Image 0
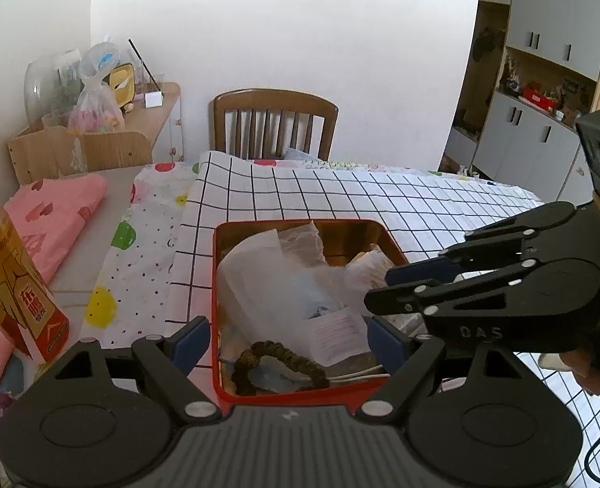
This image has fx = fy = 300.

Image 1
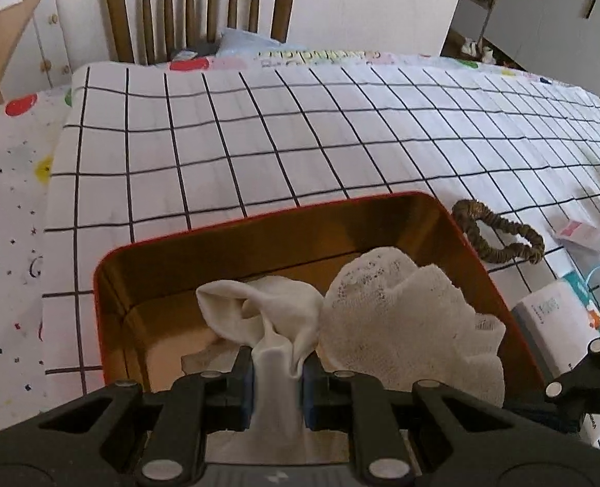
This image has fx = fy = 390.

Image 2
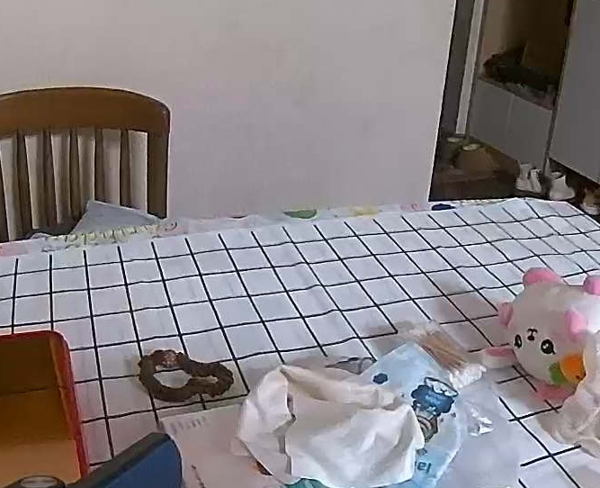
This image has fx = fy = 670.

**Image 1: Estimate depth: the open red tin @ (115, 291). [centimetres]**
17.0

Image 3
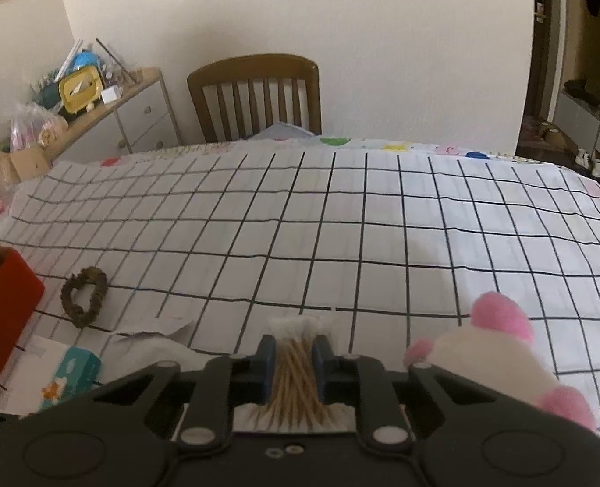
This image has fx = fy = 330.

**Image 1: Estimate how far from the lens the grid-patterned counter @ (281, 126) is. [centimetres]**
32.1

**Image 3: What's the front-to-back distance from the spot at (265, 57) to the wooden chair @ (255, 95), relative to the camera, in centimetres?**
14.8

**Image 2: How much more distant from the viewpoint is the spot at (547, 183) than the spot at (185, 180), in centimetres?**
141.3

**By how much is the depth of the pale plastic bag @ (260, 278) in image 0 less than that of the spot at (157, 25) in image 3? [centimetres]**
62.1

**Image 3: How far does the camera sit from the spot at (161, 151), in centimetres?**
48.1

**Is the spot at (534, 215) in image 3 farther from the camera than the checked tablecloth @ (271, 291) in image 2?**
no

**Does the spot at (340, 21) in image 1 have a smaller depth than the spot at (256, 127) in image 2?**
yes

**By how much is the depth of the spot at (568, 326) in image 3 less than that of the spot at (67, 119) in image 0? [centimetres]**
25.7

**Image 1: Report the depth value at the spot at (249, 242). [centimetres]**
19.3

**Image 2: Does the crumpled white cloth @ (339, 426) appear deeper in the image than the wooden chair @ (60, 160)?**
no

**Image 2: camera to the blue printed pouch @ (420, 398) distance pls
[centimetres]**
46.2

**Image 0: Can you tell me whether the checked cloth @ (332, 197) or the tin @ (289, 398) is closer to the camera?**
tin

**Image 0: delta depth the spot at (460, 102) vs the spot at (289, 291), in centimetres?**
245.0

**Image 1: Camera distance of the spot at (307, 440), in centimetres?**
12.7

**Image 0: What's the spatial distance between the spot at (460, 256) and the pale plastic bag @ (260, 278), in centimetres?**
15.2

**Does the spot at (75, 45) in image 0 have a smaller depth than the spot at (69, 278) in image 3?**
no

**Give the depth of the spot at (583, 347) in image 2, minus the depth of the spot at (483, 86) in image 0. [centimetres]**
-185.3

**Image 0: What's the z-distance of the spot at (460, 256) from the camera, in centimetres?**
17.7

